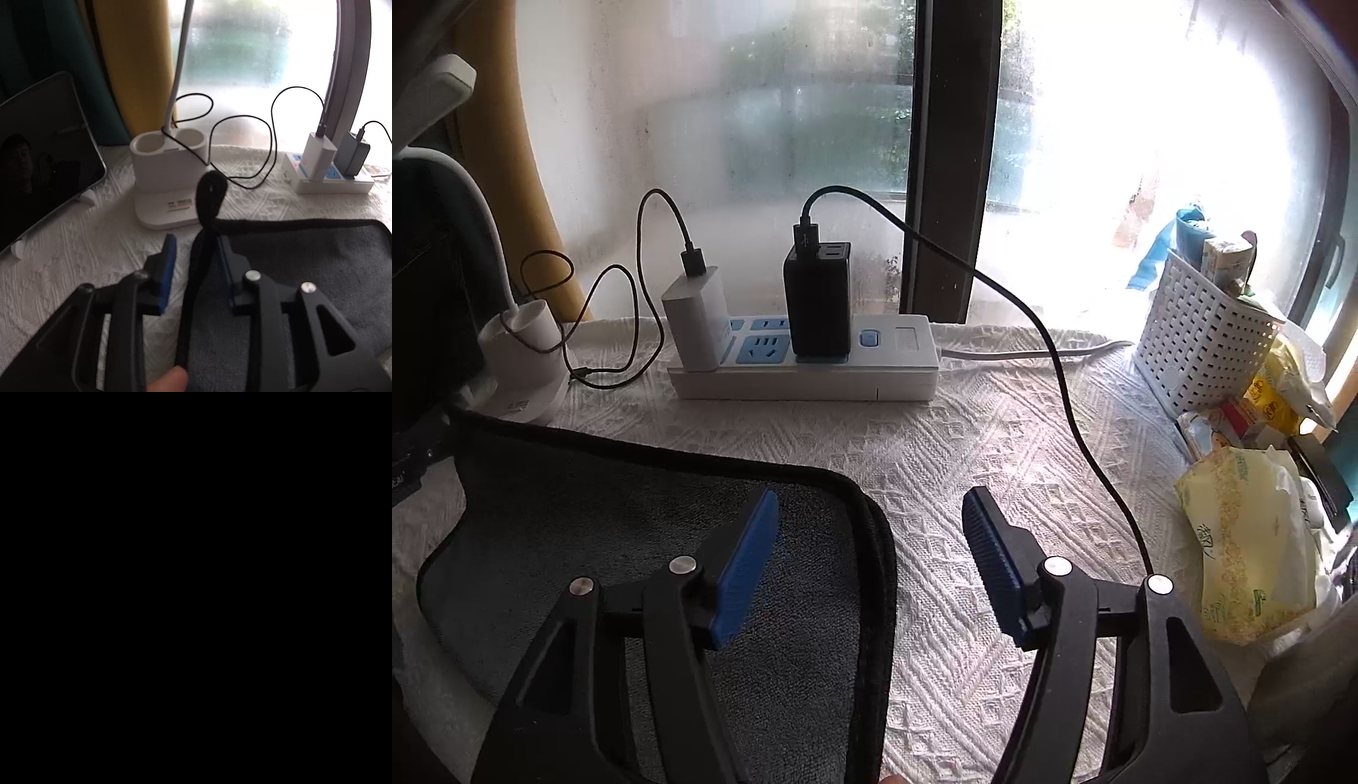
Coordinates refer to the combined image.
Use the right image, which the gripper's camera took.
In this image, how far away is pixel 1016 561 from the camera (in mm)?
77

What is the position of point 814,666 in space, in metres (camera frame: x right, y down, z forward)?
(-0.023, 0.110, 0.121)

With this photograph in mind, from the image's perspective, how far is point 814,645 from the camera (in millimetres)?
128

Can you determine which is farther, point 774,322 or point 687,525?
point 774,322

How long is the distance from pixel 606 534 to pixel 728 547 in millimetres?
137

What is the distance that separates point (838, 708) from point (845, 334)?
0.20 metres

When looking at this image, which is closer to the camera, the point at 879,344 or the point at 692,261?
the point at 692,261

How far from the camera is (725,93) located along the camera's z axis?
277 millimetres

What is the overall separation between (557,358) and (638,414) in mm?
116

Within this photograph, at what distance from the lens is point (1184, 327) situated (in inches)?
8.25

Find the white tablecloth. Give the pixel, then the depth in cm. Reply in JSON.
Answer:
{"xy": [965, 458], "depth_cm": 21.5}

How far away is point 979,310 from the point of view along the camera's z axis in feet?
1.34

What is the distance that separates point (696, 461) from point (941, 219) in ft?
1.02

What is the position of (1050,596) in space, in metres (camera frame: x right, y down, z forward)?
(0.040, 0.044, 0.067)

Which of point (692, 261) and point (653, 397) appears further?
point (653, 397)

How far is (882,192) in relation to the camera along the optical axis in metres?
0.37

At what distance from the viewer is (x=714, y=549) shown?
0.08 meters

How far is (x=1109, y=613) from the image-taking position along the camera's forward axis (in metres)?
0.06
